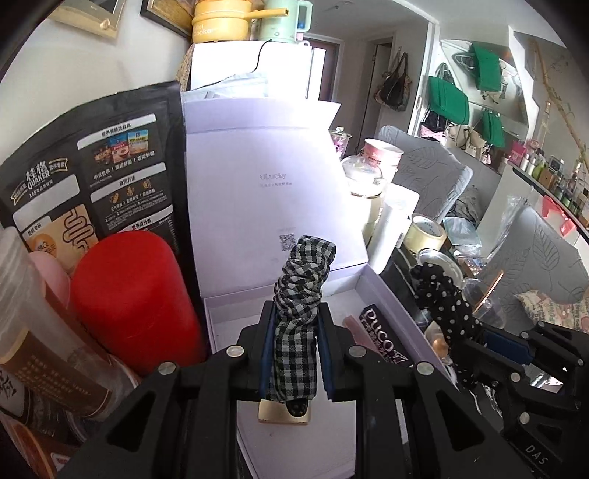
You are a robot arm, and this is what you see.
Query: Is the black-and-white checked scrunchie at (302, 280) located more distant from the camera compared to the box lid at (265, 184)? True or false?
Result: false
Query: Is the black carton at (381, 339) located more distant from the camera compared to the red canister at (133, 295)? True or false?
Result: true
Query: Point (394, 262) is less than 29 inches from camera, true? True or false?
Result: true
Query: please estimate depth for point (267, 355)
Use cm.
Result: approx. 8.4 centimetres
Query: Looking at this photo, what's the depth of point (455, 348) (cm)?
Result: approx. 10.1 centimetres
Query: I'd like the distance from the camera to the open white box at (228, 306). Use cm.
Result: approx. 25.4 centimetres
